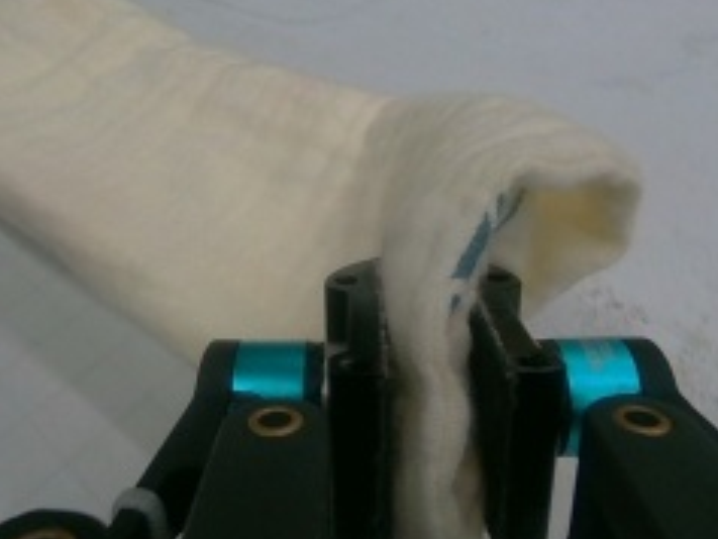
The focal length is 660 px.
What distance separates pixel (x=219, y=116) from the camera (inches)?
Close to 7.1 in.
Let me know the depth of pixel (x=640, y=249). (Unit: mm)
180 mm.
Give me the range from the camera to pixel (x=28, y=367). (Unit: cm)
Depth: 17.4 cm.
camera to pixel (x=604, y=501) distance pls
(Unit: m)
Roughly 0.064 m.
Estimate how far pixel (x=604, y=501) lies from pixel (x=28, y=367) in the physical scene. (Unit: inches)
That's roughly 6.2 in.
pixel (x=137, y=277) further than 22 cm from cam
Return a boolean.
false
